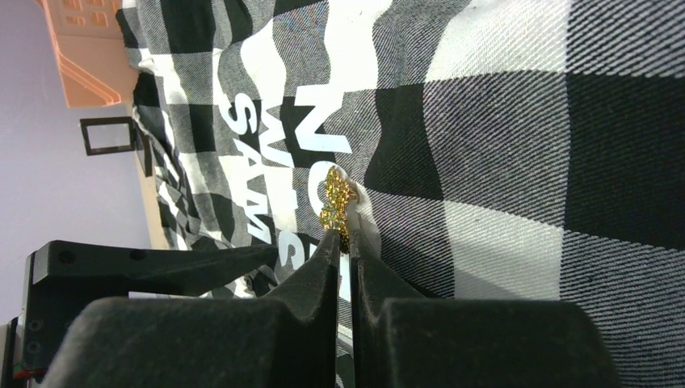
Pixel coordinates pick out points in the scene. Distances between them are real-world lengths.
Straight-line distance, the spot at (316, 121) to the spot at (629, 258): 12.8 cm.
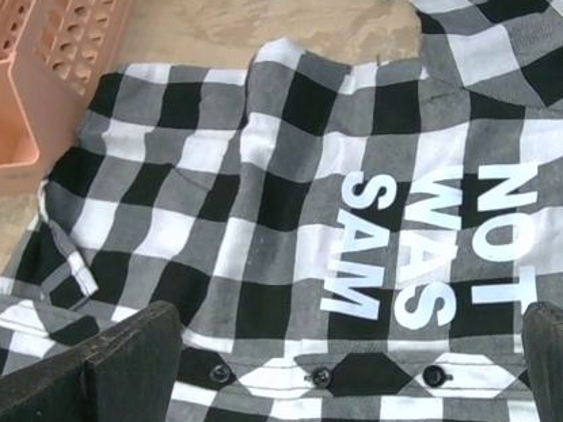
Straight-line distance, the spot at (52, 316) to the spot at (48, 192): 10.1 cm.
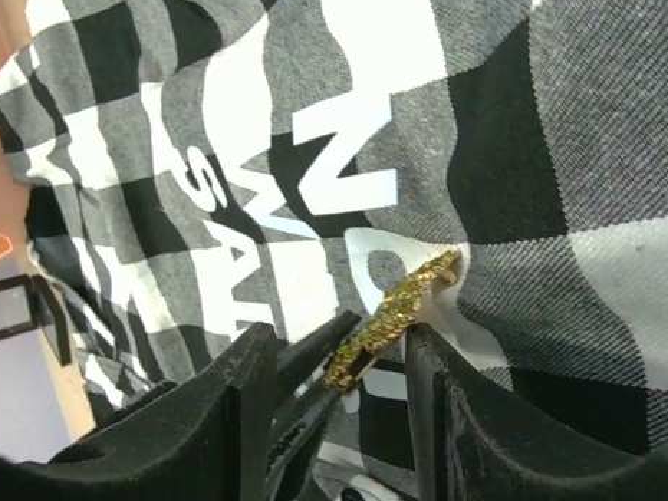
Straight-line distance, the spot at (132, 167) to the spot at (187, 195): 4.6 cm.
